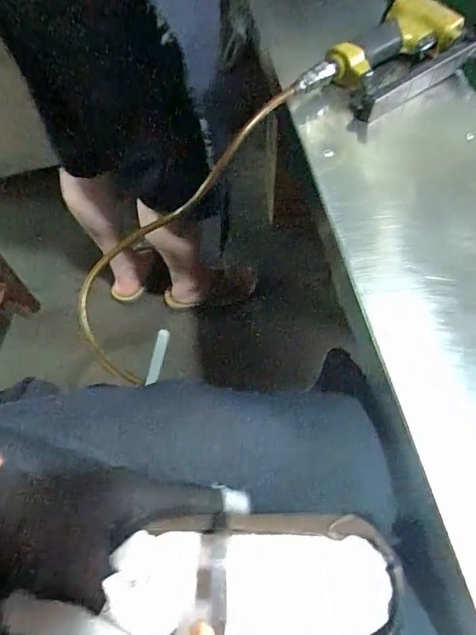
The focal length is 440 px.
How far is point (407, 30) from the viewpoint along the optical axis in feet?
1.741

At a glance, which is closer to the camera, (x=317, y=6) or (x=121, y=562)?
(x=121, y=562)

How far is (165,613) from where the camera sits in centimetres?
27.0

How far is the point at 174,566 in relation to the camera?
10.99 inches

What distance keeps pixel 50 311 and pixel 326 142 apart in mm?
958

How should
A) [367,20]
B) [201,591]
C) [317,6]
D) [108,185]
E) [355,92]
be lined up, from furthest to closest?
[108,185], [367,20], [317,6], [355,92], [201,591]

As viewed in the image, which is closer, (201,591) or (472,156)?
(201,591)

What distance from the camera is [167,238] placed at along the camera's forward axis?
34.98 inches

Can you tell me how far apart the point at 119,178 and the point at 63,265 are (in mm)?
424

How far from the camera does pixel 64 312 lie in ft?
3.980

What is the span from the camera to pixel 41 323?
4.000ft

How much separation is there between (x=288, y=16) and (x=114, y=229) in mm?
553

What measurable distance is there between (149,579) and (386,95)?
505 millimetres

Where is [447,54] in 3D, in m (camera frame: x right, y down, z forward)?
(0.251, -0.315, 0.514)

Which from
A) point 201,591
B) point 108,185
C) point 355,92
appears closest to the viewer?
point 201,591

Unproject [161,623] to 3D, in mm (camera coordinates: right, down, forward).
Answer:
(-46, 184, 267)

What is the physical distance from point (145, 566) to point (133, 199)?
0.710m

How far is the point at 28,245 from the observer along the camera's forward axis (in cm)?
114.4

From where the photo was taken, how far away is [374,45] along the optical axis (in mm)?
531

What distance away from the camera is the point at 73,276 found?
116.0cm

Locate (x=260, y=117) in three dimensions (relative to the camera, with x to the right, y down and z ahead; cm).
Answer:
(2.5, -22.4, 48.6)

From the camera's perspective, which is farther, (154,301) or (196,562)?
(154,301)

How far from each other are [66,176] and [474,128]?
0.704m
